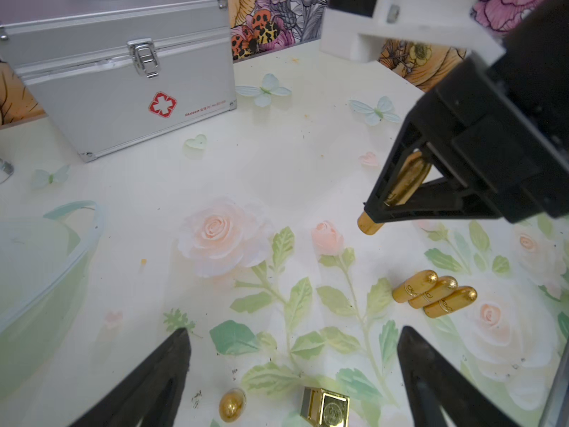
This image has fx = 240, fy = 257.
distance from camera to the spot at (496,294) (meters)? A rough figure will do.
0.31m

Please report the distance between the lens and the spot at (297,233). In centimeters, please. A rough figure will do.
33cm

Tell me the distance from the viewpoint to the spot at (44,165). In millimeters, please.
357mm

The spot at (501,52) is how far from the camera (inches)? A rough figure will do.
4in

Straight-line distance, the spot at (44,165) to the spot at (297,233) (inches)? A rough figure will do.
15in

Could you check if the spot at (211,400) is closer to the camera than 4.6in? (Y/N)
N

